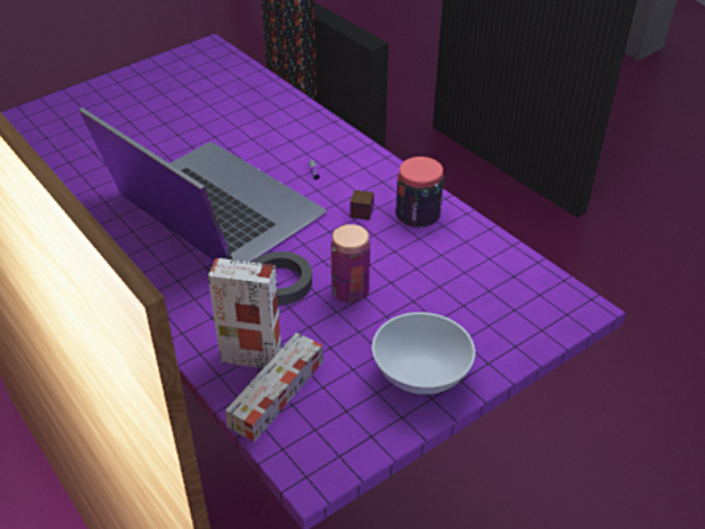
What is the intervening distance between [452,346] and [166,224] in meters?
0.58

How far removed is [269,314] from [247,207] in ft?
1.35

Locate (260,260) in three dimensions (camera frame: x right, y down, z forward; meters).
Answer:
(-0.158, -0.007, 1.476)

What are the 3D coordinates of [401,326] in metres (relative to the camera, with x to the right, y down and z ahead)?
(0.075, 0.096, 1.343)

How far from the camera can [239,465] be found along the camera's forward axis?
86.86 inches

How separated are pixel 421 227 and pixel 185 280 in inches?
17.12

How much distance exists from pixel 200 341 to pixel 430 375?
36.5 cm

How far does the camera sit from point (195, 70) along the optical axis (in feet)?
6.61

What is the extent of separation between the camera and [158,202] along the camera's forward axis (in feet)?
4.97

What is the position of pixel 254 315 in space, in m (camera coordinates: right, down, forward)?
(-0.142, 0.075, 1.249)

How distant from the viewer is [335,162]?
173.2cm

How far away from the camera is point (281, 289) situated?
142.2cm

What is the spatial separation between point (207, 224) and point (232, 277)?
0.734ft

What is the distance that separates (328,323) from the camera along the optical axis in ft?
4.59

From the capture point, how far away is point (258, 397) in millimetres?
1231

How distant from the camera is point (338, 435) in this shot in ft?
4.04

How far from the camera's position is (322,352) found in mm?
1319
